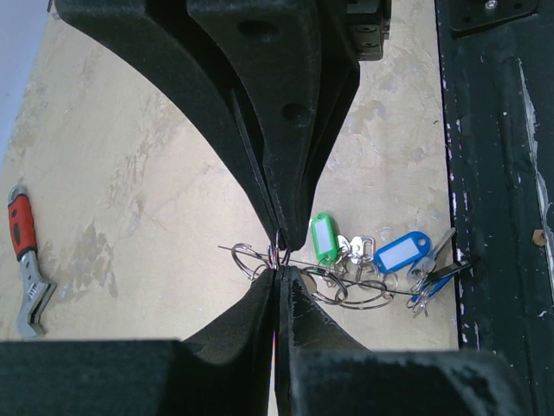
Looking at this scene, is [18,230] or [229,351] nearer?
[229,351]

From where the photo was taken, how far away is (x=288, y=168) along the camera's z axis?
118 millimetres

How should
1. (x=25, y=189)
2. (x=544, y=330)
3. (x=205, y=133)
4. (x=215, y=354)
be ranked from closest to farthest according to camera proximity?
(x=215, y=354), (x=205, y=133), (x=544, y=330), (x=25, y=189)

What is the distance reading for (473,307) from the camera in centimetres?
26.3

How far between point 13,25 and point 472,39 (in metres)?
0.809

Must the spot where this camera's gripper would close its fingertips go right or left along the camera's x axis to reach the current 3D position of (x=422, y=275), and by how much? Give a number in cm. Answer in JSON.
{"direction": "right", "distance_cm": 11.4}

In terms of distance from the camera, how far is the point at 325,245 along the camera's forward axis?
12.71 inches

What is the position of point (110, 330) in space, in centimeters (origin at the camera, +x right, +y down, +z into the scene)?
(-18.7, 13.8, 42.8)

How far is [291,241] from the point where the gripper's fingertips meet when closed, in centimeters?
1.3

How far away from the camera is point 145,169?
0.482 m

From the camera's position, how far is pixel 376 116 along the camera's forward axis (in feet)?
1.146

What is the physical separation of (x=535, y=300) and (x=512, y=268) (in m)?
0.025

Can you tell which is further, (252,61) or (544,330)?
(544,330)

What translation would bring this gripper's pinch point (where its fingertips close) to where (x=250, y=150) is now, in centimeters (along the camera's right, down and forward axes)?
(-1.0, -4.3, -3.3)

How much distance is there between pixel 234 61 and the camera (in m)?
0.081

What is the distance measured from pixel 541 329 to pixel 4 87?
878 millimetres

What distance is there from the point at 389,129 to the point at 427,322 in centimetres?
17.3

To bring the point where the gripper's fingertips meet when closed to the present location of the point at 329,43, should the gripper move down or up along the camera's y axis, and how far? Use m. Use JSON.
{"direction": "up", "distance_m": 0.070}

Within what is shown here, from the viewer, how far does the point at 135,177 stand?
48.7cm

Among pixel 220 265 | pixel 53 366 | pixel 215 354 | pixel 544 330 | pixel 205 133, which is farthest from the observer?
pixel 220 265

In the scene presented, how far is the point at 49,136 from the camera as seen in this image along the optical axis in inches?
24.27

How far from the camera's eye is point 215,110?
0.103 meters

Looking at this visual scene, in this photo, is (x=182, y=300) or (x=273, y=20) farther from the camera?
(x=182, y=300)

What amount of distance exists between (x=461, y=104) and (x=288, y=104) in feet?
0.900

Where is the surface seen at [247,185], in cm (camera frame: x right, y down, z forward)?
(-1.0, -0.8, 13.1)

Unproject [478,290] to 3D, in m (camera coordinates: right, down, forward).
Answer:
(0.150, 0.061, 0.265)

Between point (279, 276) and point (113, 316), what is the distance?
0.364 metres
